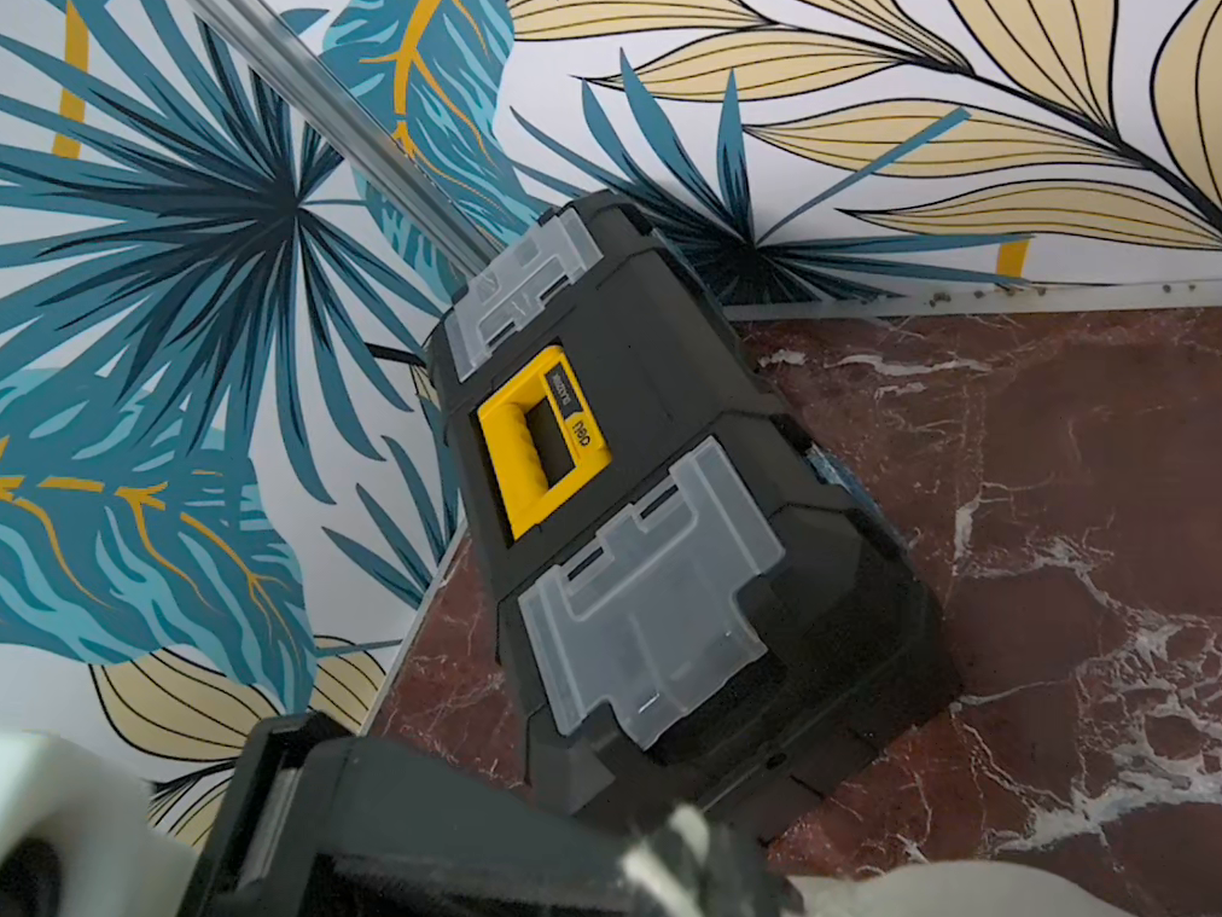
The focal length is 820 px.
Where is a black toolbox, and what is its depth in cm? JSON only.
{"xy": [713, 608], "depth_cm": 36.2}
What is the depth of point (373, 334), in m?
0.778
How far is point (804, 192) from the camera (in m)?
0.615
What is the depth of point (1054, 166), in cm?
51.6
